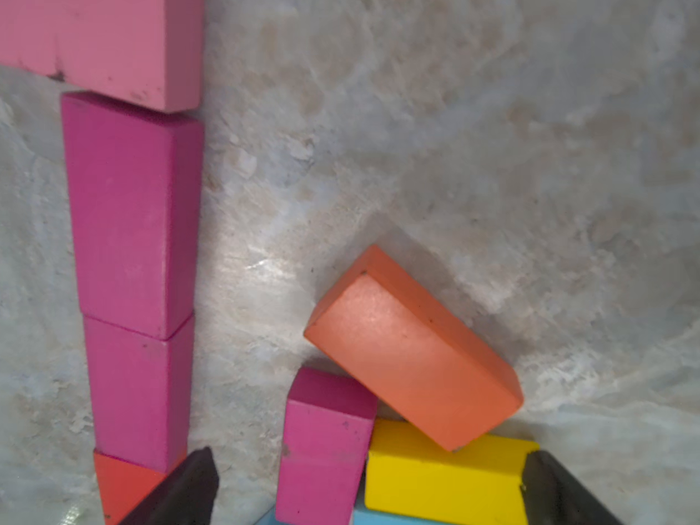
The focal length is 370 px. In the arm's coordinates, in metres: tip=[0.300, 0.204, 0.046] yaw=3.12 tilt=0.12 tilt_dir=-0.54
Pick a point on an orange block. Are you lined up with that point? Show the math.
Orange block: at (414, 352)
Going straight down, the gripper lands at: (386, 407)
Offset right in the picture ≈ 0.009 m
Offset up in the picture ≈ 0.021 m
Picture right, in the arm's axes = (cos(yaw), sin(yaw)) = (cos(3.12), sin(3.12)) = (-1.000, 0.022)
Picture up, in the arm's axes = (-sin(yaw), cos(yaw)) = (-0.022, -1.000)
Move = offset right × picture right + offset up × picture up = 0.009 × (-1.000, 0.022) + 0.021 × (-0.022, -1.000) = (-0.009, -0.021) m
Goal = tip + move = (0.300, 0.204) + (-0.009, -0.021) = (0.291, 0.183) m
Distance to move = √((-0.009)² + (-0.021)²) = 0.023 m
Lined up (within 0.02 m)? 0.023 ≥ 0.02, so no
